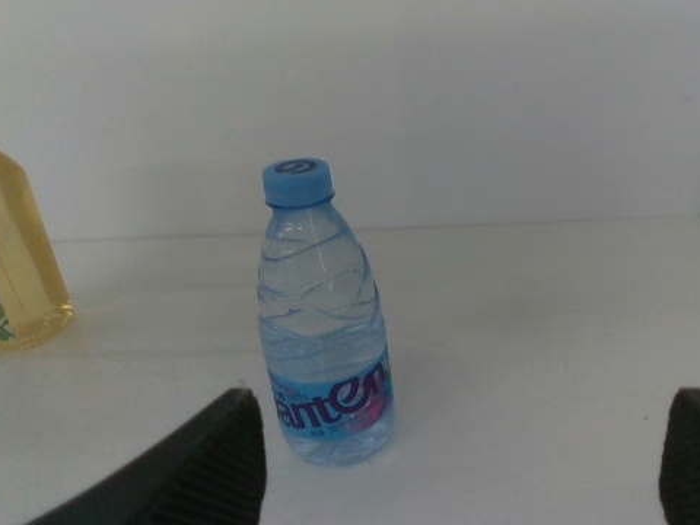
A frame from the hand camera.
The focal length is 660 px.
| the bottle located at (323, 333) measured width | 63 mm. |
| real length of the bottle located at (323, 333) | 166 mm. |
